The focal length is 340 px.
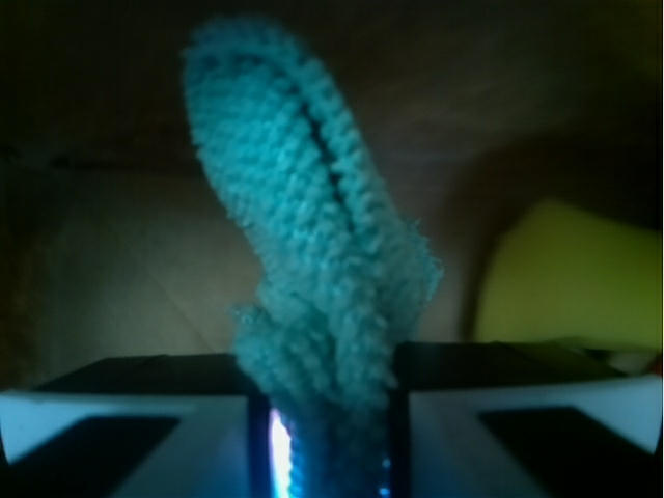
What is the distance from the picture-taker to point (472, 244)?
4.66 inches

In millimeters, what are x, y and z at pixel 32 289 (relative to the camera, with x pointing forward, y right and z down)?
(117, -103, 13)

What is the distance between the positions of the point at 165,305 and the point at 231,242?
0.032 metres

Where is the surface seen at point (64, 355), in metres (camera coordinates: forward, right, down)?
(0.117, -0.090, 0.037)

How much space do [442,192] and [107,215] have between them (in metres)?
0.121

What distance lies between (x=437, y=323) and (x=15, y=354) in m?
0.151

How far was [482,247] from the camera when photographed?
0.118m

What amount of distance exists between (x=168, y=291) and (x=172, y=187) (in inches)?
1.48

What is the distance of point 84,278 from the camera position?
0.120 meters

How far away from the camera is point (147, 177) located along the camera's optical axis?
0.405 ft

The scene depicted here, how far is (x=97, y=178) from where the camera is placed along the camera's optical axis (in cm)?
12.2

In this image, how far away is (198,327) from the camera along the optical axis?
0.119 meters

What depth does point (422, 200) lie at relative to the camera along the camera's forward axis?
0.120 m

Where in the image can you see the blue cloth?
(311, 240)

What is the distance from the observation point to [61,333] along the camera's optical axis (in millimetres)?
118
